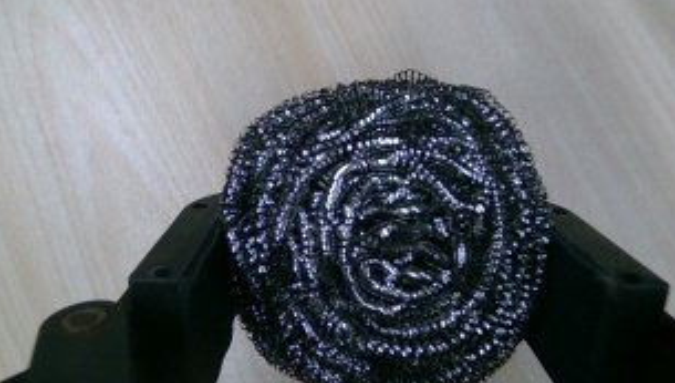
Depth comparison between the spot at (32, 27) and the steel scourer at (388, 257): which is farther? Answer: the spot at (32, 27)
Report the point-to-point distance between the spot at (32, 27) and the spot at (372, 266). Give it in inches. No need to be exact. Answer: 5 inches
quick q: the spot at (237, 335) farther from cam than the spot at (273, 218)? Answer: yes
Find the depth of the spot at (237, 342). Give it in inches. No need to be exact. Answer: 5 inches
Is the spot at (372, 266) nearer than 1 inch to the camera or not? Answer: no
